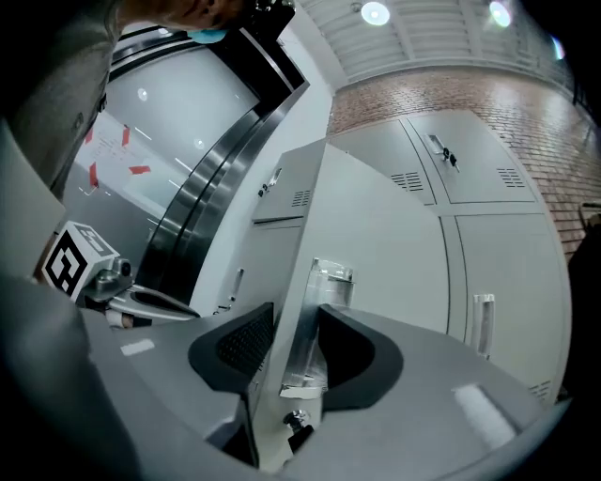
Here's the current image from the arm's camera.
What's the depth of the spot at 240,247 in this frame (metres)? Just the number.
0.508
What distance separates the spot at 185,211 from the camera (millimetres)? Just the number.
502
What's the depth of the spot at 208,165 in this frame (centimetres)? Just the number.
59.7
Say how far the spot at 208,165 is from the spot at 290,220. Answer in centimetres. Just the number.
55.1
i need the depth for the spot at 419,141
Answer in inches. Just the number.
11.5
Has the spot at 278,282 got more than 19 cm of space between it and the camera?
yes
